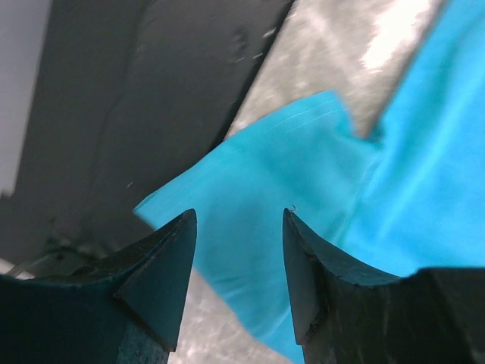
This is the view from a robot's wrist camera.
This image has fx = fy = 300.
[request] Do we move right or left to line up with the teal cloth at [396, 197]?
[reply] right
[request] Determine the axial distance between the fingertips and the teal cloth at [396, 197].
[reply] 0.028 m
